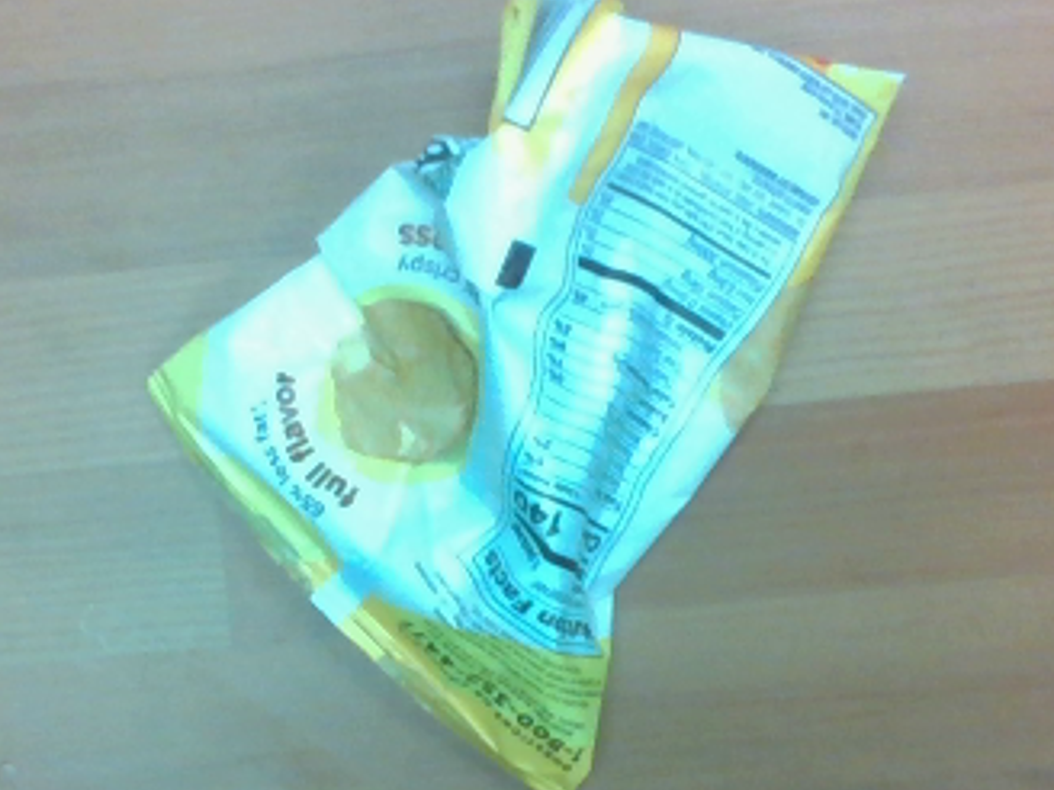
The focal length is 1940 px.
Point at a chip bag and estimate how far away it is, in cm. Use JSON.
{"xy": [547, 396], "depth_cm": 37.0}
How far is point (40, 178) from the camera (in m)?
0.42
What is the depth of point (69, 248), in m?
0.42
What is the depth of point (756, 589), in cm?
41.8
